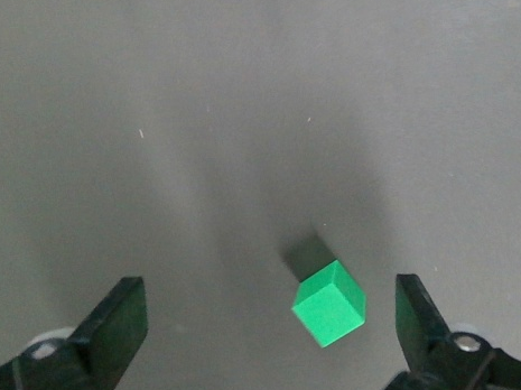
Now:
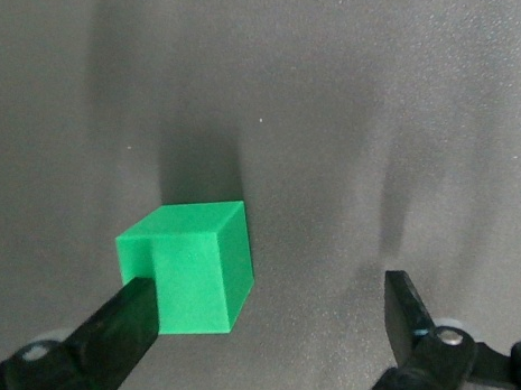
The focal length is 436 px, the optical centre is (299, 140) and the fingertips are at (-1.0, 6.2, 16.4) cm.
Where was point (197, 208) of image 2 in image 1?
[316, 275]
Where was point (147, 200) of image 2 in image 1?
[292, 284]
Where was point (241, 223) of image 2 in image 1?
[343, 271]
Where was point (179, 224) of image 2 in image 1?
[315, 289]
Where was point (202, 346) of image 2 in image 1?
[353, 344]
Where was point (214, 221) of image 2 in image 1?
[328, 277]
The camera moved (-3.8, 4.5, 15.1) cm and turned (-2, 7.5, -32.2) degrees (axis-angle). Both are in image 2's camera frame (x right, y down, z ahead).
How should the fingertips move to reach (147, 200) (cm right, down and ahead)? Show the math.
In image 1: (292, 284)
Lens distortion: small, but the parallax is too slight for a reliable depth
Depth by eye ≈ 17.5 cm
Right of the camera = (x - centre x) · depth / focal length = (147 - 299) · 17.5 / 436 = -6.1 cm
Down from the camera = (y - centre y) · depth / focal length = (200 - 140) · 17.5 / 436 = 2.4 cm
From the fingertips = (right, down, depth) - fingertips = (-6.1, 2.4, 17.5) - (-1.0, 6.2, 16.4) = (-5.1, -3.8, 1.1) cm
Between the fingers? no
